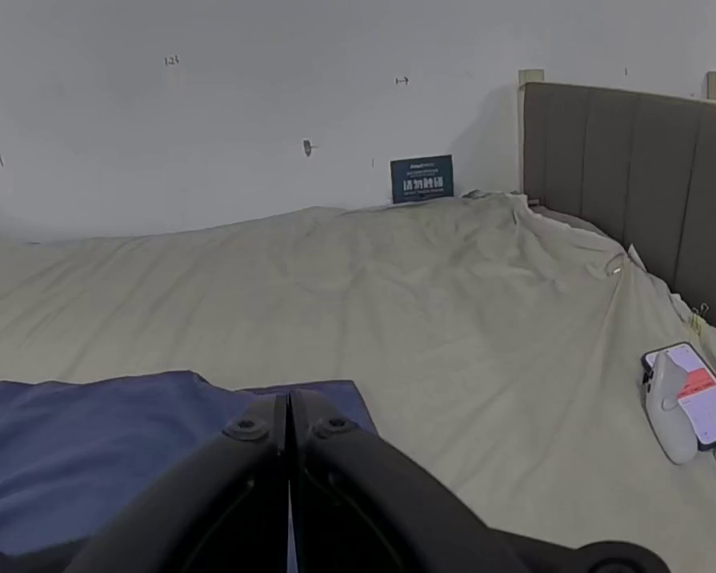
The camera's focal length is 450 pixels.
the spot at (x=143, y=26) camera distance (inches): 38.2
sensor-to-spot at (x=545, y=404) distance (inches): 19.5
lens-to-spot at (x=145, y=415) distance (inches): 19.6
